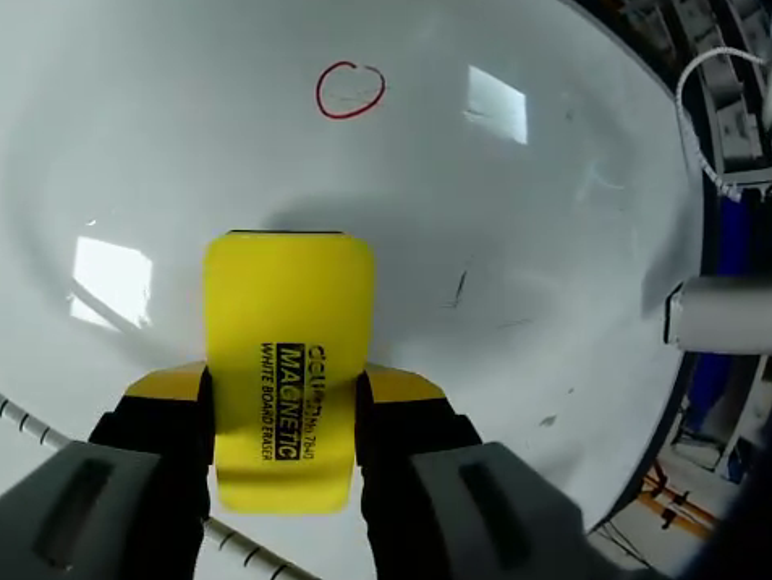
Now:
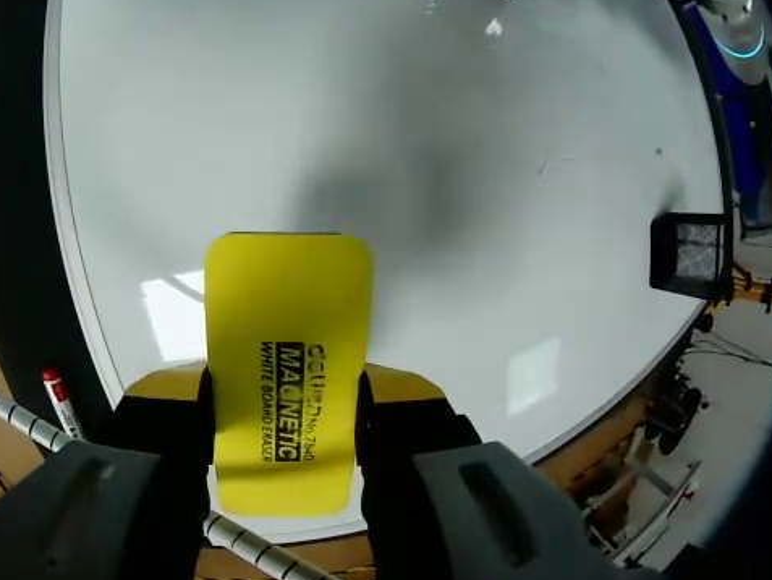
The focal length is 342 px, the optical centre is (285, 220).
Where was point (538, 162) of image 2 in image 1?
hidden
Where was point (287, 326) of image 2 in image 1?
moved
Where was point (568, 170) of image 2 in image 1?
hidden
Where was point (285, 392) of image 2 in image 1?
moved
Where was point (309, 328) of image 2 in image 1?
moved
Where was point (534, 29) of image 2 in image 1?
[360, 191]
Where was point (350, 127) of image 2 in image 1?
[2, 244]
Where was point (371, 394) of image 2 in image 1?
on the gripper
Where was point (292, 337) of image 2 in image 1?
moved
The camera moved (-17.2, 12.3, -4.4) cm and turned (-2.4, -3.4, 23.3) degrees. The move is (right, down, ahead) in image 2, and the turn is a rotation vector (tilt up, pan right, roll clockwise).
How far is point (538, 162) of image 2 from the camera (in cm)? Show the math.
Same point in image 1: hidden, so can't triangulate
Estimated depth ≈ 19.4 cm
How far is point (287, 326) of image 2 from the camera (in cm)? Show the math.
Same point in image 1: it moved, so can't triangulate
Estimated depth ≈ 9.3 cm
